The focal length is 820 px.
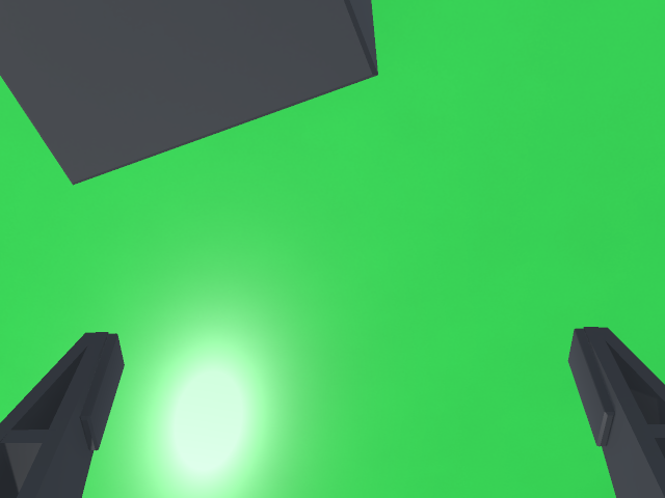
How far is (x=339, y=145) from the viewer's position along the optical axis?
22.7 centimetres

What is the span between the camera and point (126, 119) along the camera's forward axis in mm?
144

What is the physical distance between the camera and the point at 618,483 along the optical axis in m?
0.109

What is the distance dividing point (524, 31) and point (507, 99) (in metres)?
0.019

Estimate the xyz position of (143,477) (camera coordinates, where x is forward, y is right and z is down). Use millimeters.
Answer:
(308, -71, 86)

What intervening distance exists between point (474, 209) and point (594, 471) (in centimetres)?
12.7

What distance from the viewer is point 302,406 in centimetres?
28.6

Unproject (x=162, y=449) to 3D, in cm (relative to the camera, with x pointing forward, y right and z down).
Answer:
(29.9, -6.2, 7.3)

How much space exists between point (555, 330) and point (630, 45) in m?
0.095

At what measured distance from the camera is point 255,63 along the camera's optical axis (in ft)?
0.454

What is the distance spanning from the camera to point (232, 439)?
0.296 m

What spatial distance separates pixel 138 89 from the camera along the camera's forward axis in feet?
0.463

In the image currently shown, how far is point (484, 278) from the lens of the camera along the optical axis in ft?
0.830

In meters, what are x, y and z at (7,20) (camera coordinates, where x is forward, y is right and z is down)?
(0.134, -0.053, -0.037)

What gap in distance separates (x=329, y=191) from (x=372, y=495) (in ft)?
0.444

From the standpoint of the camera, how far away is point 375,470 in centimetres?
30.5
